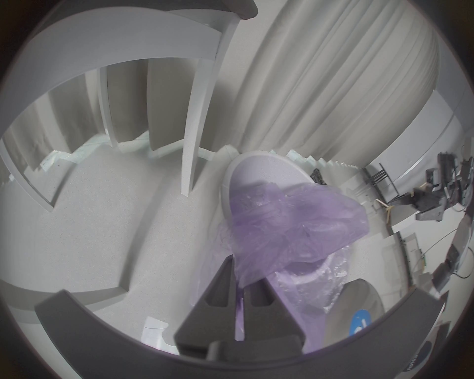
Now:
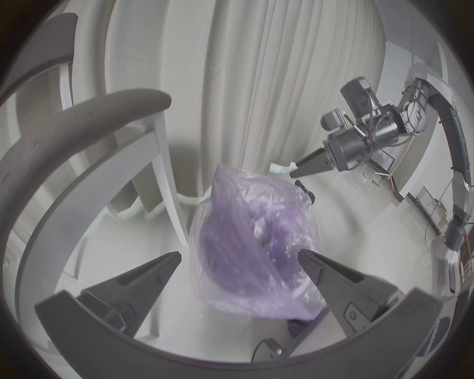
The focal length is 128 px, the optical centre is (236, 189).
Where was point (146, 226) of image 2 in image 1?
[146, 165]
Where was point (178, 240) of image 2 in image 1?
[179, 187]
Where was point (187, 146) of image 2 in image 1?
[223, 89]
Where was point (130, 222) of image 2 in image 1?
[129, 156]
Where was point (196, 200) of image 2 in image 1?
[208, 154]
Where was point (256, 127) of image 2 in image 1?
[297, 102]
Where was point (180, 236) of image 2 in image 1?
[184, 182]
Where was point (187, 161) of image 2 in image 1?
[216, 105]
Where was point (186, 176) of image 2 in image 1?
[208, 122]
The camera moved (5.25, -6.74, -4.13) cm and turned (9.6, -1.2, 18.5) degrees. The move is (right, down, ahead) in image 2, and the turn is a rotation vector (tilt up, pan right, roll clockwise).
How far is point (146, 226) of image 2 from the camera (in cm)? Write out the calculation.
In image 1: (146, 165)
Lens distortion: too large to triangulate
Depth by eye ≈ 45.3 cm
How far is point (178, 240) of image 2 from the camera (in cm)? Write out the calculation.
In image 1: (179, 187)
Lens distortion: too large to triangulate
Depth by eye ≈ 43.9 cm
